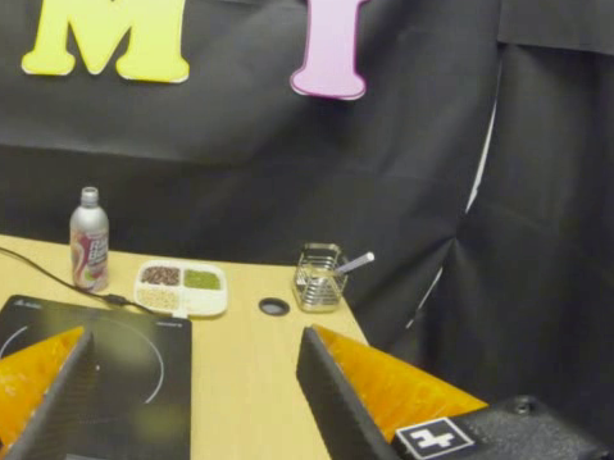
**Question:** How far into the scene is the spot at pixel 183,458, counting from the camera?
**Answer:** about 335 millimeters

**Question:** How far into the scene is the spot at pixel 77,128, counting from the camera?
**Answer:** about 681 millimeters

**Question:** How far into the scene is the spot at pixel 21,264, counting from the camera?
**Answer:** about 619 millimeters

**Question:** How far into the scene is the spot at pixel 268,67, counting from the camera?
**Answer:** about 743 millimeters

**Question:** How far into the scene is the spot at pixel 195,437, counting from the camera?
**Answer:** about 405 millimeters

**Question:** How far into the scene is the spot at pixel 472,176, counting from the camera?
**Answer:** about 951 millimeters

